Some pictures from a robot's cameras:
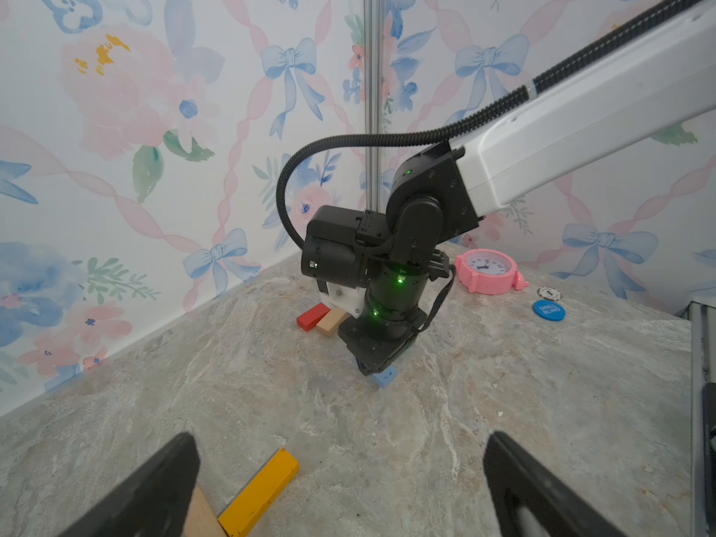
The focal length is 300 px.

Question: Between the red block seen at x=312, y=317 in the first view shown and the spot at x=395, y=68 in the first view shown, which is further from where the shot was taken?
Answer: The spot at x=395, y=68 in the first view shown sits farther back.

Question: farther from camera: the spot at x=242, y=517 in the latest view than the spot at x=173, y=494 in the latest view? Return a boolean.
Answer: True

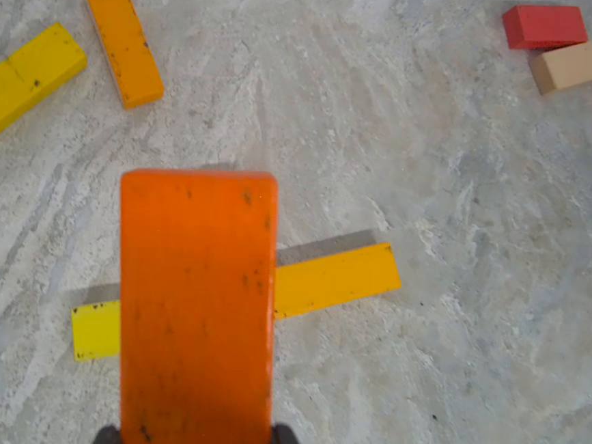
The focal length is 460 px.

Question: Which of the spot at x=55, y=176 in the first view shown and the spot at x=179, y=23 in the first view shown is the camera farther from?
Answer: My answer is the spot at x=179, y=23 in the first view shown.

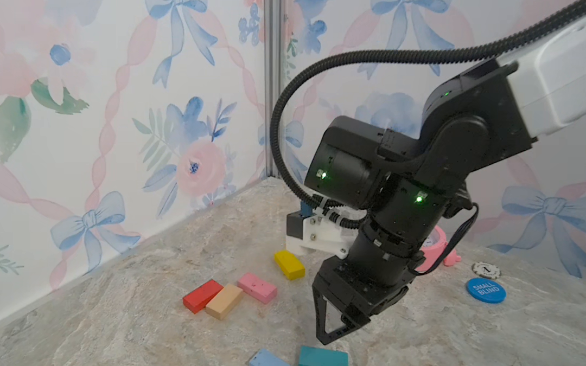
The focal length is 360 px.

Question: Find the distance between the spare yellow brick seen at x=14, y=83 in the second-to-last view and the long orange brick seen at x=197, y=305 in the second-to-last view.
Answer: roughly 25 centimetres

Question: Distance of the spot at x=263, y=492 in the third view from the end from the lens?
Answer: Looks like 32 centimetres.

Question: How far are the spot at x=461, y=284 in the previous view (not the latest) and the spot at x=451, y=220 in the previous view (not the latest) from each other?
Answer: Just about 4 centimetres.

